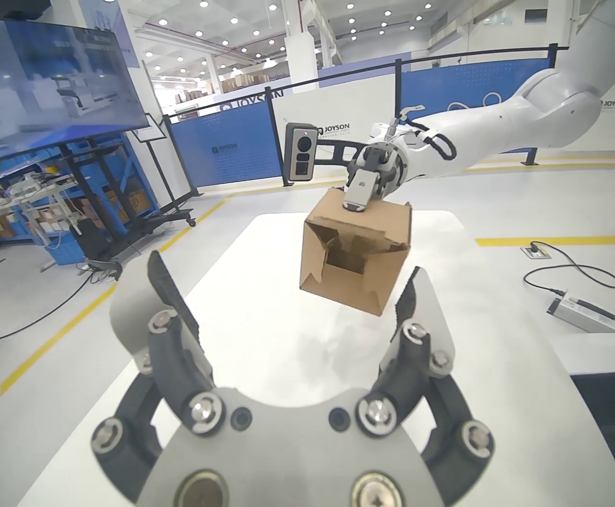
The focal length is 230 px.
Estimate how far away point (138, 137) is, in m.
2.382
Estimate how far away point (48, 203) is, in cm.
204.7
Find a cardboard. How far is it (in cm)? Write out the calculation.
Pixel: (353, 256)
Edge pixels: (303, 240), (403, 261)
Apparent size = √((403 − 303)² + (261 − 240)²) = 102 px
Actual size ≈ 8.0 cm
Depth = focal length × actual size / apparent size = 230 × 8.0 / 102 = 18.0 cm
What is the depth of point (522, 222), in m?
1.560
